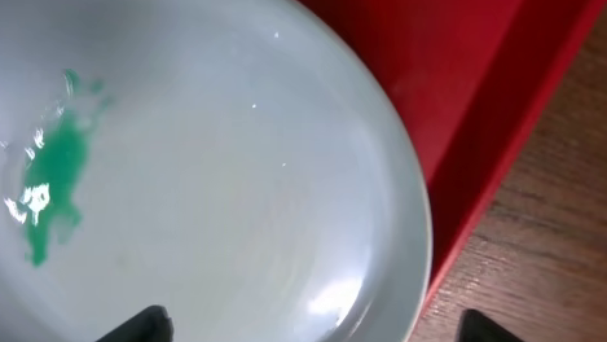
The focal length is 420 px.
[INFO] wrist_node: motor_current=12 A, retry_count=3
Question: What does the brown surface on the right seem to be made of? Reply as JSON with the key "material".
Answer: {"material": "wood"}

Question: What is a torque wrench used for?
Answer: It is used to tighten a bolt or nut to a specific torque.

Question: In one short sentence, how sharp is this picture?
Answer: The picture is rather soft and blurry.

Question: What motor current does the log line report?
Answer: The log line reports a motor current of 12 A.

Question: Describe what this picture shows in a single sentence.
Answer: A pale, glossy round dish with a green mark on it sits beside a red object on a brown surface, with dark gripper tips at the bottom edge.

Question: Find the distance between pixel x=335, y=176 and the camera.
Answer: approximately 139 mm

